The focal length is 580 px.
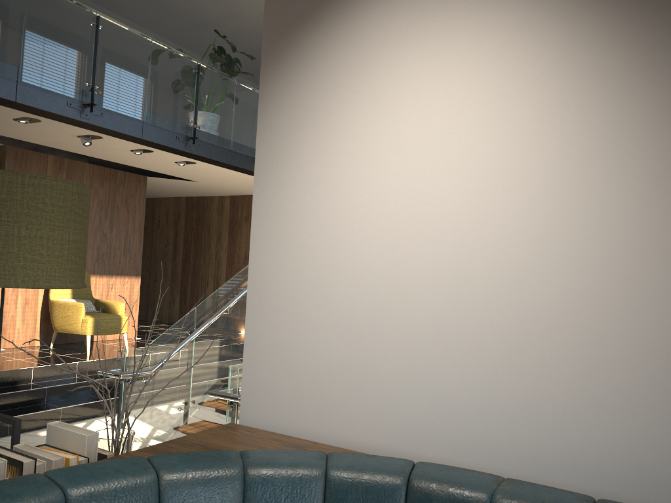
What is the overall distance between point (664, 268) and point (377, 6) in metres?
0.94

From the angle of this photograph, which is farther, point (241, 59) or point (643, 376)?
point (241, 59)

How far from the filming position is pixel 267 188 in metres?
1.66

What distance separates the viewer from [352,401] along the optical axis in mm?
1487

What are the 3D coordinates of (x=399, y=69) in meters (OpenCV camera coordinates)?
(0.16, -0.48, 1.47)

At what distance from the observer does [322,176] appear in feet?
5.15

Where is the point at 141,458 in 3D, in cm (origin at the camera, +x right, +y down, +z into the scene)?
(-40, 41, 121)

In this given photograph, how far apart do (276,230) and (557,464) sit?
3.01 ft

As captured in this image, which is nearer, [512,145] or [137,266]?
[512,145]

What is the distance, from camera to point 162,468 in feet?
3.81

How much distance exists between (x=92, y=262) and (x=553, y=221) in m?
8.65

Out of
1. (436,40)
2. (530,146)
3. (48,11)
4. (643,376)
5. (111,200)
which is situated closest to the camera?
(643,376)

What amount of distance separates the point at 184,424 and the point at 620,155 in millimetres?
4761

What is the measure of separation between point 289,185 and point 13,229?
28.2 inches

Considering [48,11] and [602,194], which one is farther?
[48,11]

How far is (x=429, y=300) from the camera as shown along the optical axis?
4.58 feet

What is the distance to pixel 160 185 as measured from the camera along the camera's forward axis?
10725 millimetres

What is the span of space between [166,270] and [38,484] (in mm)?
11752

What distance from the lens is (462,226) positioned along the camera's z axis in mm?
1364

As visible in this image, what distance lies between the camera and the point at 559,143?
4.15ft

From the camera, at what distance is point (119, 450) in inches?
58.5

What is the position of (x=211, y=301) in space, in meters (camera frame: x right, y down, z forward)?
(-1.16, 0.39, 5.44)

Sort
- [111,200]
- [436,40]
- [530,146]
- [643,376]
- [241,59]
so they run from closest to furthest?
[643,376] < [530,146] < [436,40] < [111,200] < [241,59]
